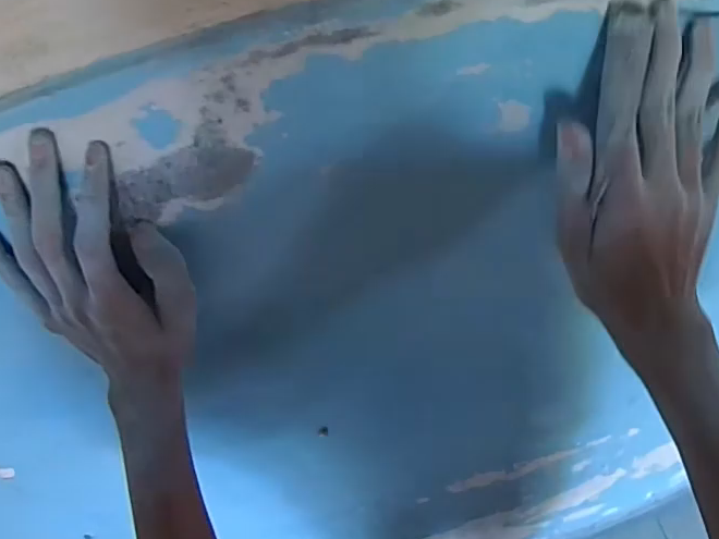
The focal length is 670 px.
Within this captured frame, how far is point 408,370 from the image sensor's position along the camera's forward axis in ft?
1.66

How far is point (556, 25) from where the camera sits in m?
0.27

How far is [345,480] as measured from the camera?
0.68m

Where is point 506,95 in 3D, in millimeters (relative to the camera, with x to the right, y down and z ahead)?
(67, -82, 301)

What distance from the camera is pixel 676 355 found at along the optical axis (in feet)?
1.04

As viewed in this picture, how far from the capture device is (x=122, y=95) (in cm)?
26.0

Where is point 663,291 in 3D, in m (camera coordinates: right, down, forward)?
(0.149, 0.013, 0.308)

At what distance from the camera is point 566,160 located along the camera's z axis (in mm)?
292

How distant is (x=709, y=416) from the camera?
12.48 inches

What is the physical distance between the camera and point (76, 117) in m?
0.26

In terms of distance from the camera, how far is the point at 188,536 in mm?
389
